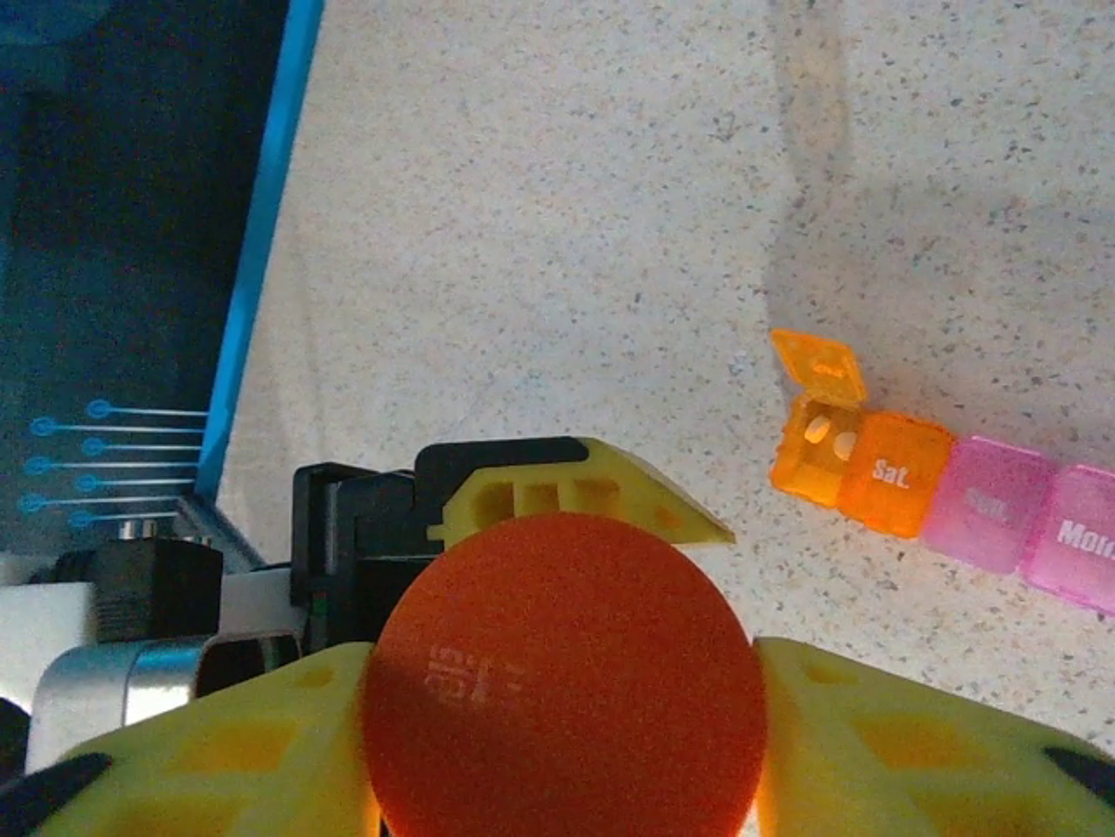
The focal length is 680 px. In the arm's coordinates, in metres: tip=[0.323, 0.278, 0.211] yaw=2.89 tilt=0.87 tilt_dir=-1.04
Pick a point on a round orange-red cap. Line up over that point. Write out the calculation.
Round orange-red cap: pixel (567, 680)
Where the gripper would land: (570, 679)
Offset right in the image ≈ 0.009 m
Offset up in the image ≈ 0.003 m
Image right, in the arm's axes = (cos(yaw), sin(yaw)) = (cos(2.89), sin(2.89)) = (-0.969, 0.249)
Image up, in the arm's axes = (-sin(yaw), cos(yaw)) = (-0.249, -0.969)
Move = offset right * image right + offset up * image up = 0.009 * (-0.969, 0.249) + 0.003 * (-0.249, -0.969) = (-0.009, -0.001) m
Goal = tip + move = (0.323, 0.278) + (-0.009, -0.001) = (0.314, 0.277) m
Distance to move = sqrt((-0.009)^2 + (-0.001)^2) = 0.009 m
Already lined up (within 0.02 m)? 0.009 < 0.02, so yes
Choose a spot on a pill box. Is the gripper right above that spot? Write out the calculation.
Pill box: pixel (993, 487)
Where the gripper would land: (570, 679)
Offset right in the image ≈ 0.027 m
Offset up in the image ≈ 0.028 m
Image right, in the arm's axes = (cos(yaw), sin(yaw)) = (cos(2.89), sin(2.89)) = (-0.969, 0.249)
Image up, in the arm's axes = (-sin(yaw), cos(yaw)) = (-0.249, -0.969)
Move = offset right * image right + offset up * image up = 0.027 * (-0.969, 0.249) + 0.028 * (-0.249, -0.969) = (-0.033, -0.020) m
Goal = tip + move = (0.323, 0.278) + (-0.033, -0.020) = (0.290, 0.258) m
Distance to move = sqrt((-0.033)^2 + (-0.020)^2) = 0.039 m
Lined up (within 0.02 m)? 0.039 >= 0.02, so no
